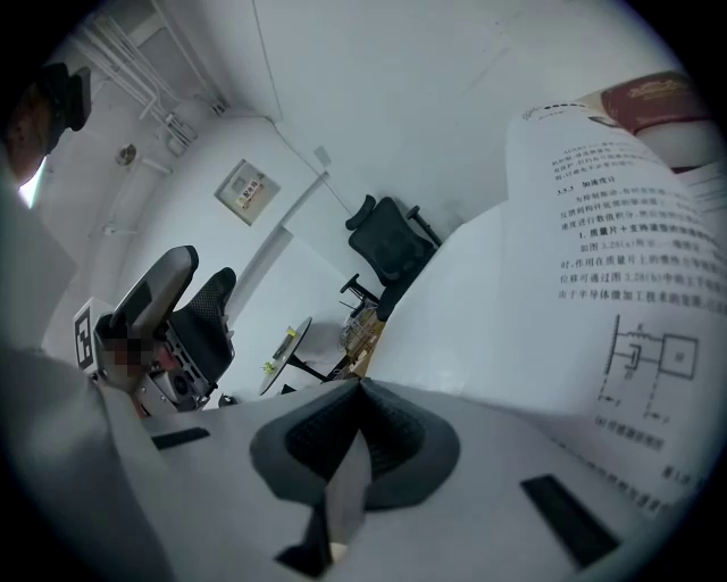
Ranking the spot at (231,352) and the spot at (219,213) by depth, the farther comes out as the spot at (219,213).
The spot at (356,301) appears at a camera distance of 1.73 metres.
When the spot at (356,285) and the spot at (360,198) are compared by distance to the camera, the closer is the spot at (356,285).
Of the spot at (233,191) and the spot at (375,147), the one farther from the camera is the spot at (233,191).
